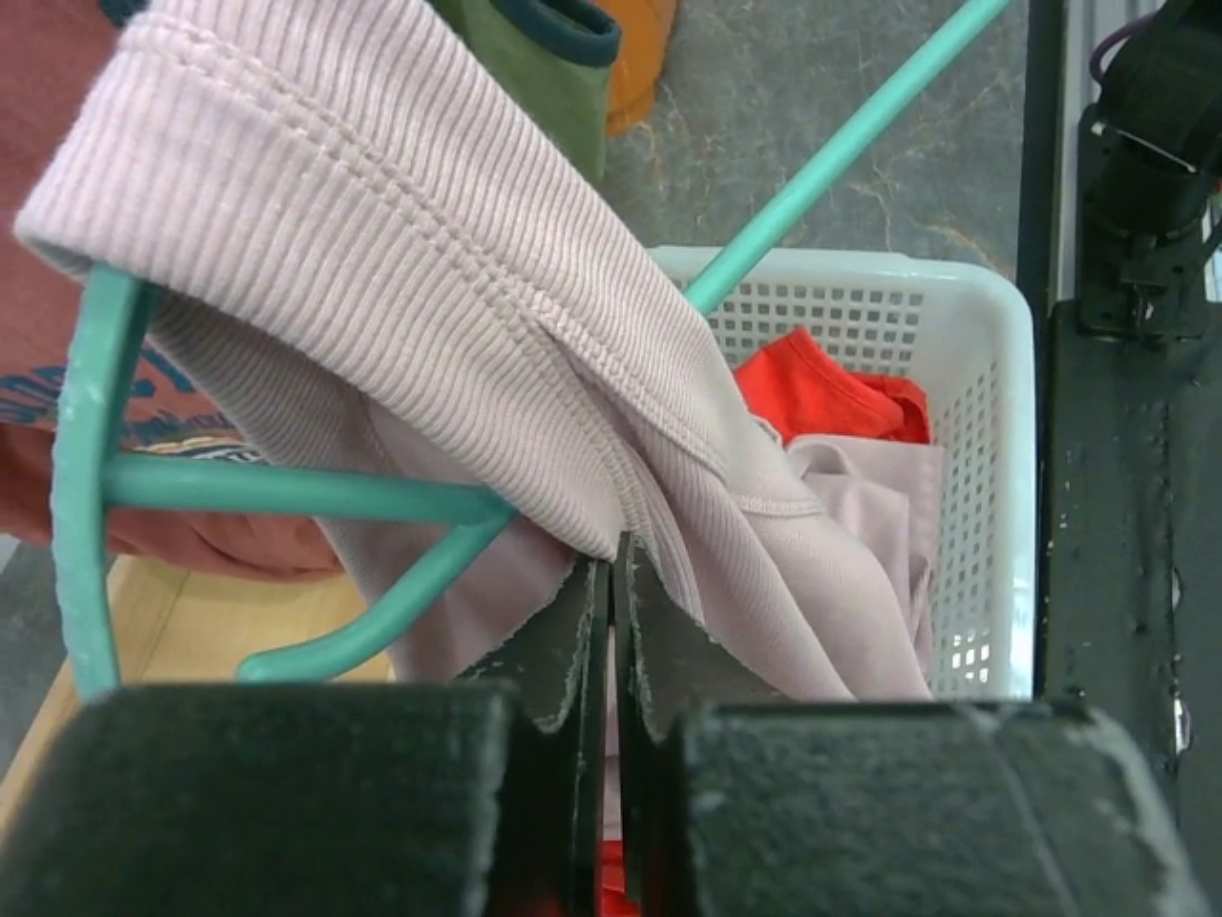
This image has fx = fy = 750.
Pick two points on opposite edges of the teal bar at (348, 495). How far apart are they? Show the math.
True size ≈ 5.5 cm
Edges: (105, 477), (505, 508)
Size in pixels = √((505 − 105)² + (508 − 477)²) = 401 px
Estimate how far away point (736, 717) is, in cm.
3.4
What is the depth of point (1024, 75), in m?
0.57
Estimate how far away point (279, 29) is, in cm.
7.9
